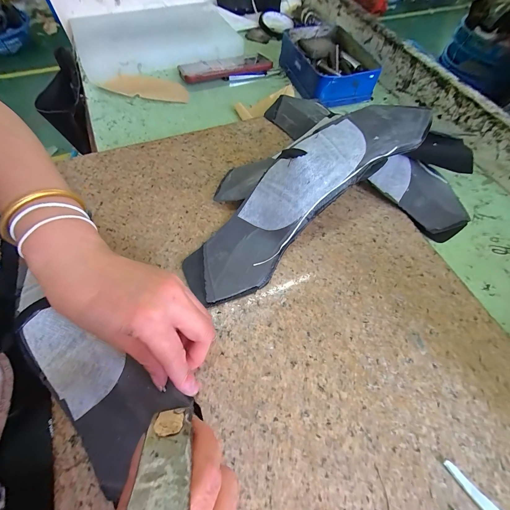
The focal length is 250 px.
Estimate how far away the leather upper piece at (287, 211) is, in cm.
25.3
